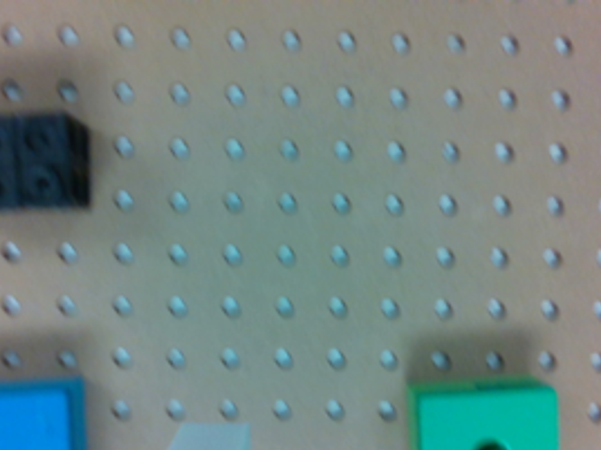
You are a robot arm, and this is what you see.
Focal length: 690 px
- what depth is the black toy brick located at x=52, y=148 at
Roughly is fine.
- 11 inches
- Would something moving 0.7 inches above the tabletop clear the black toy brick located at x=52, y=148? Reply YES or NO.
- NO
